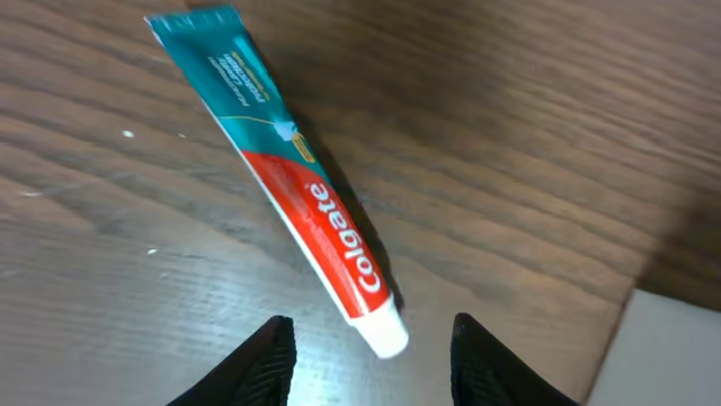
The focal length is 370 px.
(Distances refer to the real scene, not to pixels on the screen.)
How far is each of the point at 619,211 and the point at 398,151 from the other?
0.112 metres

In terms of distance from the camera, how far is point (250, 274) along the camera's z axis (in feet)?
0.501

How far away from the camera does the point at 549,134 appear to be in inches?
6.35

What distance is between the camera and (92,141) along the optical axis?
0.447 feet

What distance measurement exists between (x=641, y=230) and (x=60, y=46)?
0.846 feet

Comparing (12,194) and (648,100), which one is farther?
(648,100)

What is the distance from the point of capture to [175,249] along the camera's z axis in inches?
5.78

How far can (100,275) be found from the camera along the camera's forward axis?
14.4 cm

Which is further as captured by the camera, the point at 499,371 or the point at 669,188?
the point at 669,188

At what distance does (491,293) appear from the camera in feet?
0.558

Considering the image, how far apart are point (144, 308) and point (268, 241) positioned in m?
0.057

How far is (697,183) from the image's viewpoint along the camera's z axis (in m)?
0.176

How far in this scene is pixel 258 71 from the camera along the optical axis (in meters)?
0.128

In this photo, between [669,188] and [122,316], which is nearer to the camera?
[122,316]

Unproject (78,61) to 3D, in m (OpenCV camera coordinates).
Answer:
(-0.104, -0.052, 0.131)

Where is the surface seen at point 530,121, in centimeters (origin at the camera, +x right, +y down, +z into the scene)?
(7.3, -3.6, 15.9)

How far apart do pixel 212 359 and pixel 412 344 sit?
0.291 ft
